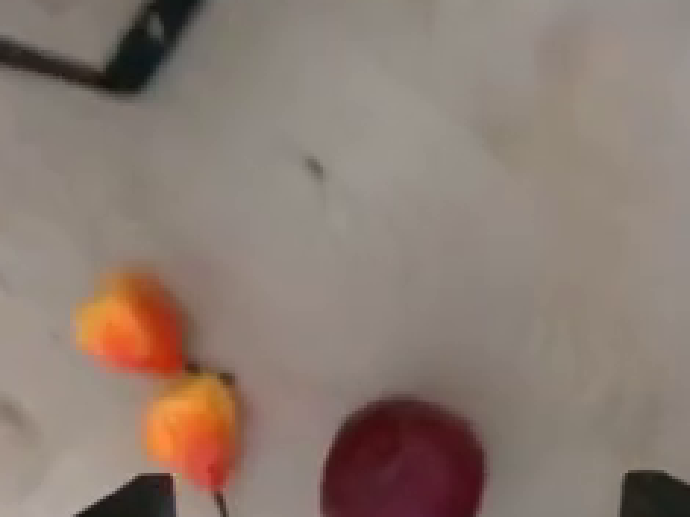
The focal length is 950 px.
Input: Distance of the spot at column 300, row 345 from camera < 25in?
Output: yep
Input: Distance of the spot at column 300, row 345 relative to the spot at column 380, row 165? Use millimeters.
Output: 58mm
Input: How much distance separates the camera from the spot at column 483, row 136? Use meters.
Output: 0.270m
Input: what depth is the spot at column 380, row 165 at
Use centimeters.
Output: 27.7cm
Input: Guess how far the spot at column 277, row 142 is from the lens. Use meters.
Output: 0.282m
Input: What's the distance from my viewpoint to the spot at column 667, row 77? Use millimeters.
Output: 259mm
